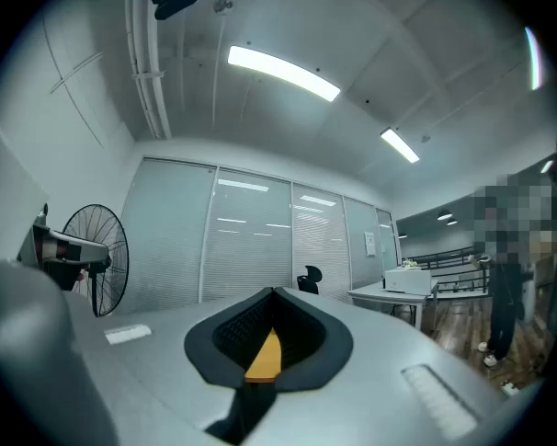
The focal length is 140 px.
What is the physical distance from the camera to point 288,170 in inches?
81.97

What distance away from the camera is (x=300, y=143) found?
2.337 metres

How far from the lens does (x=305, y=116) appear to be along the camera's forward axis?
6.522 feet

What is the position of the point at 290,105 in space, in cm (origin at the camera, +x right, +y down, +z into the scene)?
(20.0, -186.1, 180.6)

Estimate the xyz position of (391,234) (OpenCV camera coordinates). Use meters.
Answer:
(2.767, 0.296, 2.875)

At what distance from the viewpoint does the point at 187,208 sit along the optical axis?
1422 mm

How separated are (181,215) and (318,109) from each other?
8.337ft

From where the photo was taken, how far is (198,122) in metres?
1.674

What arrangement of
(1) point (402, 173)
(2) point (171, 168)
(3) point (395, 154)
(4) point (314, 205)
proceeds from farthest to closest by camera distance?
(1) point (402, 173), (3) point (395, 154), (4) point (314, 205), (2) point (171, 168)

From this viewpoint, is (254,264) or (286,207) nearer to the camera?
(254,264)

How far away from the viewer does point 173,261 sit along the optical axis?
1.234 metres

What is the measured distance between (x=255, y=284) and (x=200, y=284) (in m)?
0.600

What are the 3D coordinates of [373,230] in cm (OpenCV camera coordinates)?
(197.3, 15.4, 256.2)

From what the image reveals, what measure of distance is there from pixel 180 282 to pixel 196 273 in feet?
0.645

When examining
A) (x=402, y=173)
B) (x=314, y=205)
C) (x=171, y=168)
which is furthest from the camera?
(x=402, y=173)

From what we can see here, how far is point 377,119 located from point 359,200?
160.4 cm

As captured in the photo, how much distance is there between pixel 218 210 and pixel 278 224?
76.9 centimetres

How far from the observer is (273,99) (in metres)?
1.713

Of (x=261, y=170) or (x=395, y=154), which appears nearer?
(x=261, y=170)

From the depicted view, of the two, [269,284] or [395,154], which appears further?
[395,154]

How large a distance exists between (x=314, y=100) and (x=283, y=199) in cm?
166.6

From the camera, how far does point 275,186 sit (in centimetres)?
191.6

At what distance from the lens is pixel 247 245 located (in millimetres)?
1576
